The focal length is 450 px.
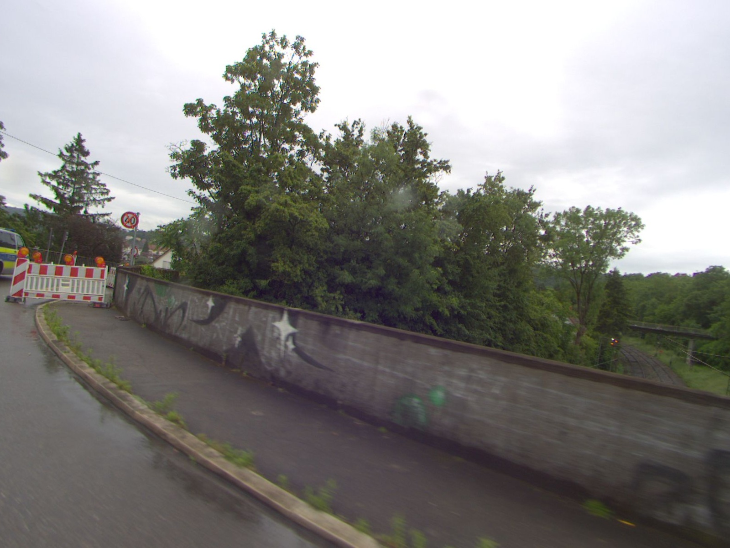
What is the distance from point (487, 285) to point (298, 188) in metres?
13.0

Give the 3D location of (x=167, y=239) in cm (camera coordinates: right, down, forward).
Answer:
(-871, -147, 1968)

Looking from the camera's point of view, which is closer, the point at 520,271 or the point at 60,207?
the point at 520,271

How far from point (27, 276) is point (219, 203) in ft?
39.8

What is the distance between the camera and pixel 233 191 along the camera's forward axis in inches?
796

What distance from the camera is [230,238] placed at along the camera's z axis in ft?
66.7

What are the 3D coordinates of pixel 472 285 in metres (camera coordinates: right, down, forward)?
(6.65, 0.71, 28.11)

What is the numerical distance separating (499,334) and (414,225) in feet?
47.9

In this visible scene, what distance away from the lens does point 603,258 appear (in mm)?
53117

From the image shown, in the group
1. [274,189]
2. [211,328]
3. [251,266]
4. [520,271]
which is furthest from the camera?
[520,271]

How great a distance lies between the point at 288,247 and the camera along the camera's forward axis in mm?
19213

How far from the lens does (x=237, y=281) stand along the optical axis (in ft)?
61.5

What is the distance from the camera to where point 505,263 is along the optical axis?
3480cm

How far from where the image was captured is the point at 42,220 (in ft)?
128

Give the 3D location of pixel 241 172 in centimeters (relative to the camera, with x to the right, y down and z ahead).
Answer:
(-538, -422, 1959)

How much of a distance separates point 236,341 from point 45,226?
158 feet

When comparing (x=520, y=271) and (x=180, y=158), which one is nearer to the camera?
(x=180, y=158)

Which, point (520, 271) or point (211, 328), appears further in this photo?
point (520, 271)

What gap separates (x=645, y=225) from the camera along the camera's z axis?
169 ft

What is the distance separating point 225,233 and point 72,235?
25470 mm

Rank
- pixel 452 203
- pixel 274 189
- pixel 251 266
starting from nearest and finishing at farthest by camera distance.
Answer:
1. pixel 274 189
2. pixel 251 266
3. pixel 452 203

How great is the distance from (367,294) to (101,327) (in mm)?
16166

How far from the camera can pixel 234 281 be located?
21.2 metres
